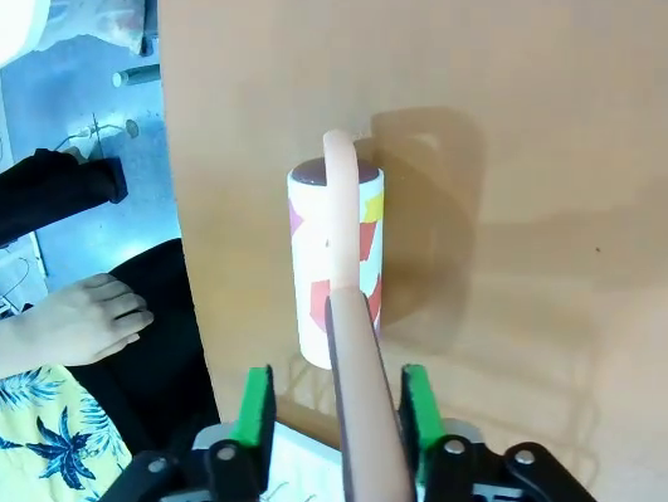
[INFO] point [498, 404] depth value: 23.5 centimetres
[INFO] point [575, 335] range from camera: 19.5 centimetres
[INFO] depth of point [403, 174]: 21.7 centimetres
[INFO] estimated depth of point [491, 361]: 22.8 centimetres
[INFO] point [586, 14] or point [658, 339] nearer camera: point [586, 14]
[INFO] direct distance point [420, 415]–point [403, 174]: 13.2 centimetres
[INFO] point [420, 415] z distance from camera: 11.3 centimetres
